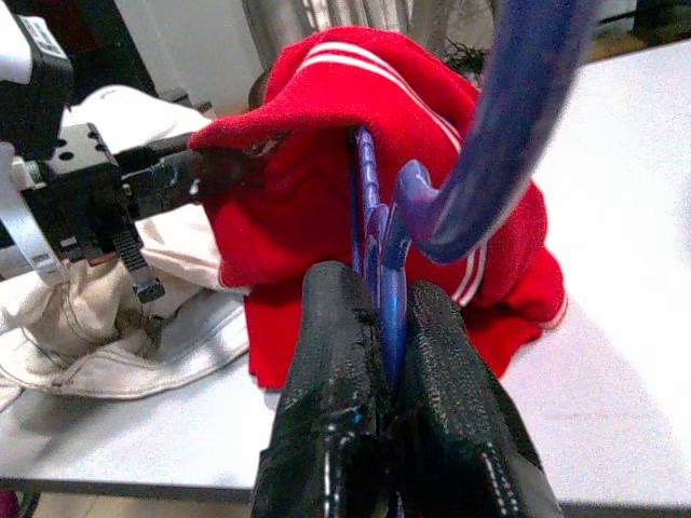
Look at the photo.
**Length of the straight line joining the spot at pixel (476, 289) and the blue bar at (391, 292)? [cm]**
approx. 17.5 cm

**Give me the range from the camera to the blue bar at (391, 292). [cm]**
approx. 7.5 cm

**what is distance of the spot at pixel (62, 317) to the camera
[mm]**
approx. 282 mm

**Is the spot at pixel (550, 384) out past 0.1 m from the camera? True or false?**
true

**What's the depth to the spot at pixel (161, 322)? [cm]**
approx. 32.4 cm

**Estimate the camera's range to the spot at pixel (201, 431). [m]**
approx. 0.245 m

